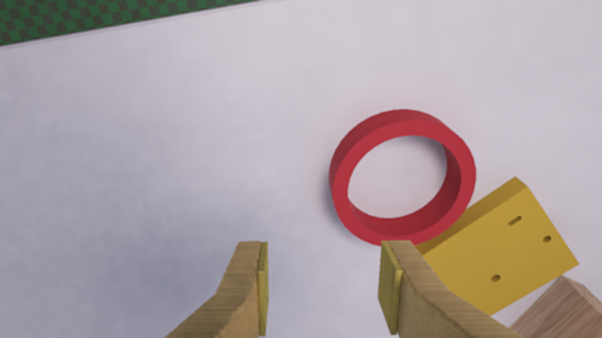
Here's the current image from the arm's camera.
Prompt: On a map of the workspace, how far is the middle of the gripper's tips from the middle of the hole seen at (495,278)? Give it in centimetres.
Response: 20.2 centimeters

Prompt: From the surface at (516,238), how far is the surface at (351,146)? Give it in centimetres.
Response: 15.2 centimeters

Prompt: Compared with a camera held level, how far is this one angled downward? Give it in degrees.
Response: 64 deg

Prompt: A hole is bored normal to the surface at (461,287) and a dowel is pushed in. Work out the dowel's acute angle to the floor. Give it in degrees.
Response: 90 deg

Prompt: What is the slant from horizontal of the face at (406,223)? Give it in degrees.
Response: 90 deg

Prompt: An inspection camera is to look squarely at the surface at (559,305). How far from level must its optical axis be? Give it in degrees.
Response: 0 deg

